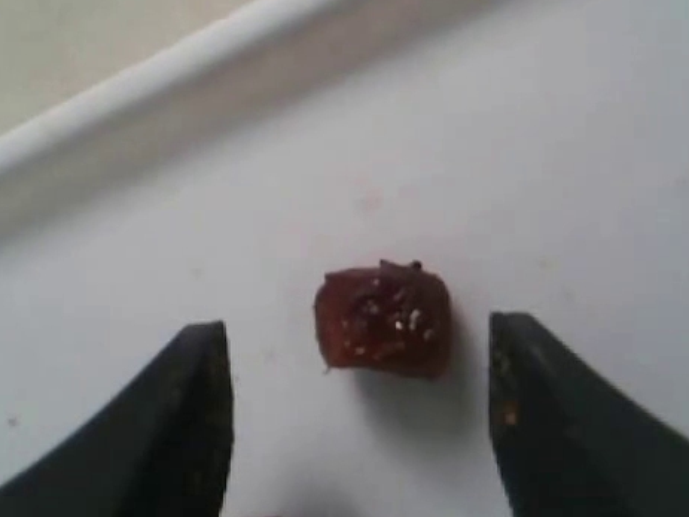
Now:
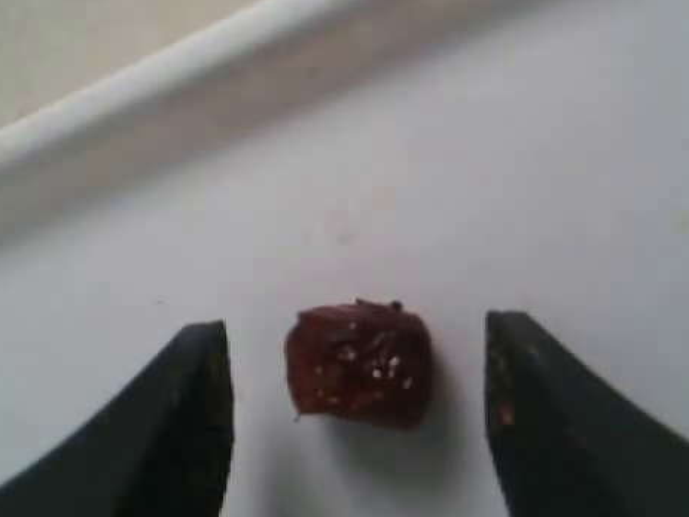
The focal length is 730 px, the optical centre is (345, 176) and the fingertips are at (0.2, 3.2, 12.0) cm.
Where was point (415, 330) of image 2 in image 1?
[434, 287]
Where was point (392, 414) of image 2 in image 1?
[414, 365]
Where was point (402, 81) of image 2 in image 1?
[417, 58]
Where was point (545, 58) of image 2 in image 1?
[552, 32]
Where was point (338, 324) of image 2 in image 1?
[362, 281]
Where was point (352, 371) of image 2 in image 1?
[376, 323]
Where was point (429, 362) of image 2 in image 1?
[447, 317]
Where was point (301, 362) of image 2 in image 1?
[329, 318]
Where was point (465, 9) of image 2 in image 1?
out of view
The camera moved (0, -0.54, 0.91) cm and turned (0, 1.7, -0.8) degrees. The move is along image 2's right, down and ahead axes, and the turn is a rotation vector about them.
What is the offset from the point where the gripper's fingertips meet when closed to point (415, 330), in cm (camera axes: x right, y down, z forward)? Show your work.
In image 1: (434, 287)
Lens distortion: small
With the camera's turn undone = (434, 287) rotated by (0, -1.7, 0.8) degrees = (411, 288)
Disparity in y = 288 - 330 = -42 px
Pixels from centre = 288 - 176 = 112 px
Depth = (focal length * move down - pixels from centre * move ahead) / disparity = (730 * (-0.54) - 112 * 0.91) / (-42) = (-394.2 - 101.92) / (-42) = -496.12 / (-42) = 11.8 cm
Right of the camera = (x - centre x) * depth / focal length = (415 - 345) * 11.8 / 730 = 1.1 cm
Down from the camera = (y - centre y) * depth / focal length = (330 - 176) * 11.8 / 730 = 2.5 cm
Offset = (right, down, depth) - fingertips = (1.1, 2.5, 11.8) - (0.2, 3.2, 12.0) = (0.9, -0.7, -0.2) cm
Between the fingers? yes
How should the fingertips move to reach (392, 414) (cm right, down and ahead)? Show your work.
In image 1: (414, 365)
Lens distortion: small
With the camera's turn undone = (414, 365) rotated by (0, -1.7, 0.8) degrees = (390, 365)
Disparity in y = 365 - 414 = -49 px
Pixels from centre = 365 - 176 = 189 px
Depth = (focal length * move down - pixels from centre * move ahead) / disparity = (730 * (-0.54) - 189 * 0.91) / (-49) = (-394.2 - 171.99) / (-49) = -566.19 / (-49) = 11.6 cm
Right of the camera = (x - centre x) * depth / focal length = (392 - 345) * 11.6 / 730 = 0.7 cm
Down from the camera = (y - centre y) * depth / focal length = (414 - 176) * 11.6 / 730 = 3.8 cm
Offset = (right, down, depth) - fingertips = (0.7, 3.8, 11.6) - (0.2, 3.2, 12.0) = (0.5, 0.6, -0.4) cm
Between the fingers? yes
